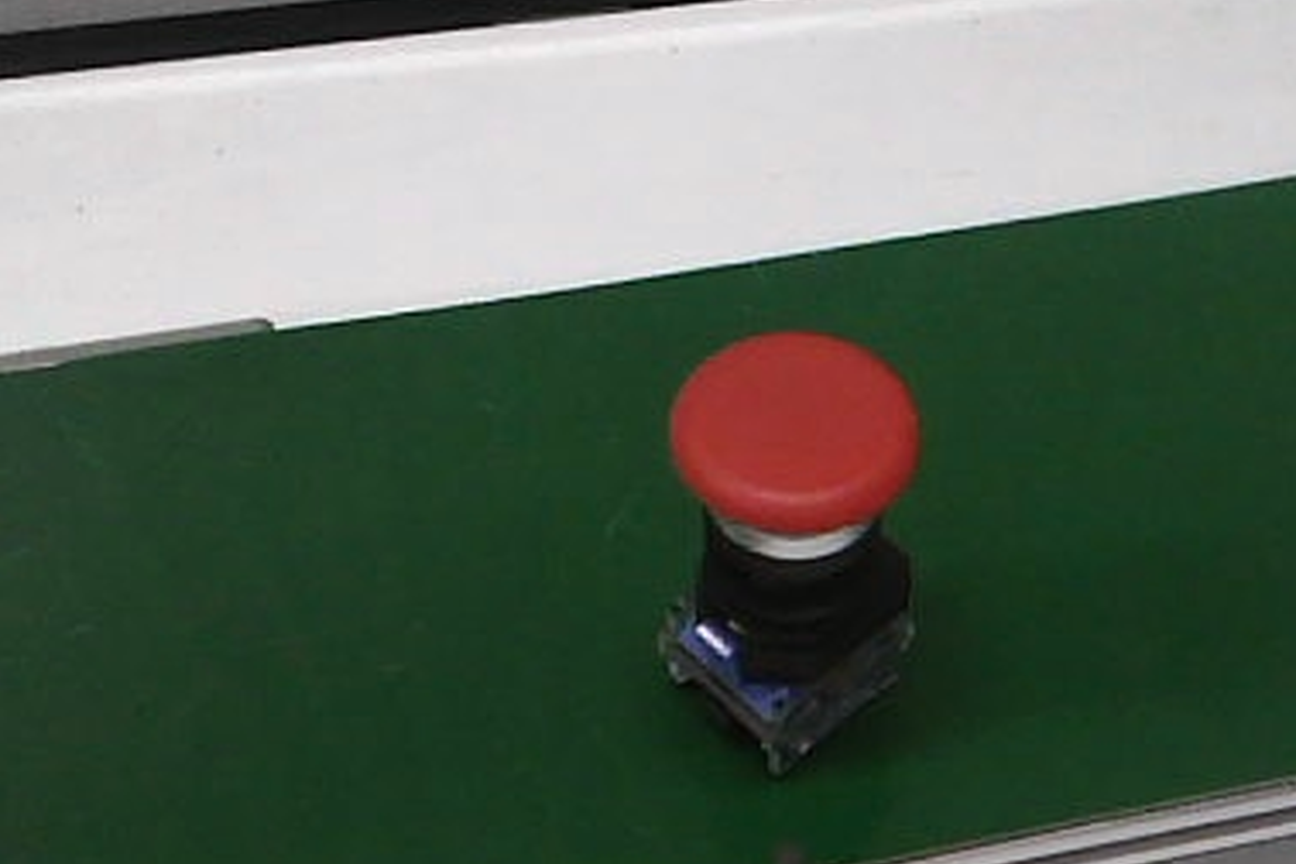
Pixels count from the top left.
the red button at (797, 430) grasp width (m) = 0.037
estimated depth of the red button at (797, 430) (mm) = 251
